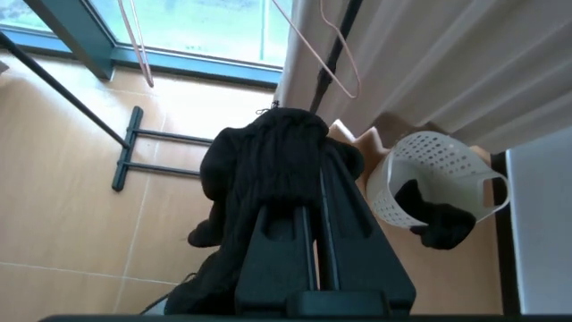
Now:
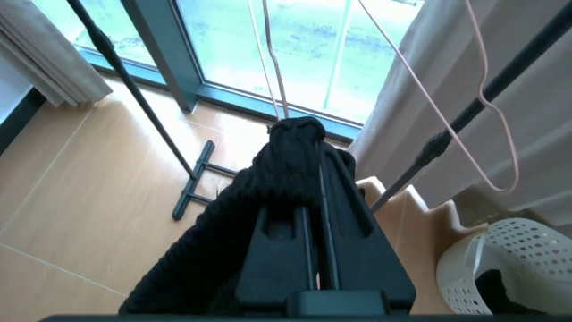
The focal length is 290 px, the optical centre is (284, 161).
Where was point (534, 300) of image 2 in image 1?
[441, 197]
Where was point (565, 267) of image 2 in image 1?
[459, 165]
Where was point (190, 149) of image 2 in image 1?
[117, 119]
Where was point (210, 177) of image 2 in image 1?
[145, 143]
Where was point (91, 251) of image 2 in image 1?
[32, 239]
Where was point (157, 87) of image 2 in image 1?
[62, 56]
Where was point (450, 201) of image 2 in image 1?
[373, 128]
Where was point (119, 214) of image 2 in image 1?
[53, 197]
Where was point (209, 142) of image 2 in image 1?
[136, 108]
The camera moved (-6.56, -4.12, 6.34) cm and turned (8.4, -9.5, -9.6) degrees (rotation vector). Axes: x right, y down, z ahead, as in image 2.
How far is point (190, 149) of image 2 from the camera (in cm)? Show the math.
In image 1: (117, 119)
Lens distortion: small
Without the rotation = (117, 119) rotated by (-8.4, 9.5, 9.6) degrees = (183, 142)
Disparity in x = 183 - 190 = -7 px, too small to triangulate
Estimated depth ≈ 136.0 cm
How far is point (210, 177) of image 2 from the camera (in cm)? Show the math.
In image 1: (145, 143)
Lens distortion: small
Without the rotation = (145, 143) rotated by (-8.4, 9.5, 9.6) degrees = (202, 168)
Disparity in y = 168 - 177 = -9 px, too small to triangulate
Estimated depth ≈ 130.6 cm
